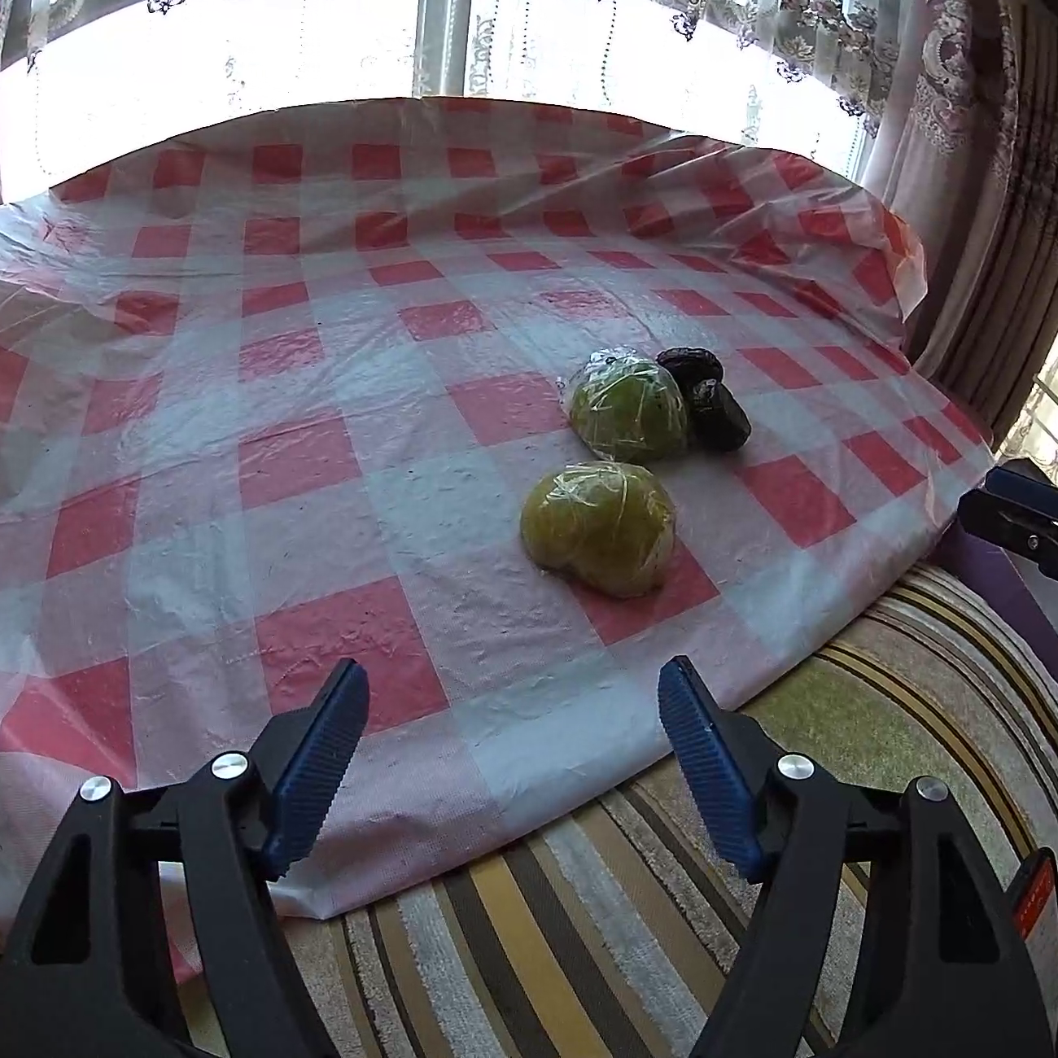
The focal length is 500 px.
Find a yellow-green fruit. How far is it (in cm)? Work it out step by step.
Location: (601, 523)
Opposite edges: (527, 498), (672, 546)
Size in the image = √((672 − 527)² + (546 − 498)²) = 153 px
True size ≈ 5.8 cm
Depth = focal length × true size ÷ size in the image = 500 × 5.8 ÷ 153 = 19.0 cm
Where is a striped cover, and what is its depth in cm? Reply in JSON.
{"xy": [596, 934], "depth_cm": 9.5}
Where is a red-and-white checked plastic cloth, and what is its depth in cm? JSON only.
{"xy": [216, 417], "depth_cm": 23.6}
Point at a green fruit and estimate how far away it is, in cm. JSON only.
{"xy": [627, 405], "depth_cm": 21.9}
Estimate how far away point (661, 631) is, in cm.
17.6
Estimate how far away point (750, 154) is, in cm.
44.0
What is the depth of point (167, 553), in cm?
17.7
